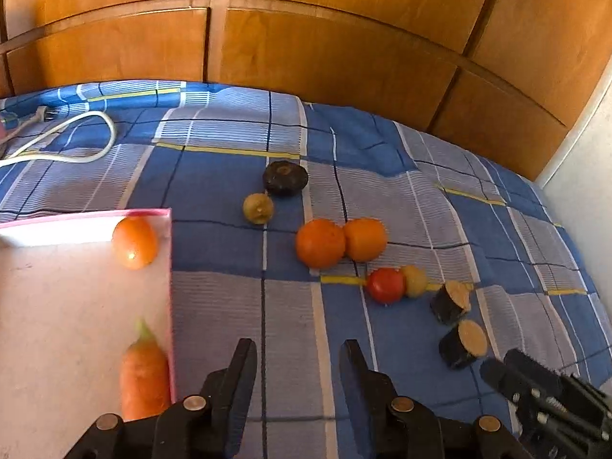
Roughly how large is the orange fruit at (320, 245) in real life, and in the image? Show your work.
Real span ~ 3.9 cm
Edges: (320, 218), (320, 268)
Apparent span = 268 - 218 = 50 px
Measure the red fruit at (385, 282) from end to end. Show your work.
Real span ~ 2.9 cm
Edges: (385, 268), (385, 304)
Apparent span = 304 - 268 = 36 px
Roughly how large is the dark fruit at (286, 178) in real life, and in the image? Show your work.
Real span ~ 4.4 cm
Edges: (262, 178), (307, 178)
Apparent span = 307 - 262 = 45 px
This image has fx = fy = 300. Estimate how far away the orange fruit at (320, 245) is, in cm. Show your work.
Distance from the camera = focal length * real span / apparent span = 300 * 3.9 / 50 = 23.4 cm
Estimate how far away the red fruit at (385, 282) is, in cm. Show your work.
Distance from the camera = focal length * real span / apparent span = 300 * 2.9 / 36 = 24.2 cm
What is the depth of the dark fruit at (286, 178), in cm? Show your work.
Distance from the camera = focal length * real span / apparent span = 300 * 4.4 / 45 = 29.3 cm
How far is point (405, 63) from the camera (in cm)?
35.7
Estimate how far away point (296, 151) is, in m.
0.322
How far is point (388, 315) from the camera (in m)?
0.229
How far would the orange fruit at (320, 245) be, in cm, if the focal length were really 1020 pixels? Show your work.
Distance from the camera = focal length * real span / apparent span = 1020 * 3.9 / 50 = 79.6 cm
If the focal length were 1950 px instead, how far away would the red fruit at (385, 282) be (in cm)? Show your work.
Distance from the camera = focal length * real span / apparent span = 1950 * 2.9 / 36 = 157.1 cm
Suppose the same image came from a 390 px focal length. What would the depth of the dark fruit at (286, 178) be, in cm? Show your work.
Distance from the camera = focal length * real span / apparent span = 390 * 4.4 / 45 = 38.1 cm
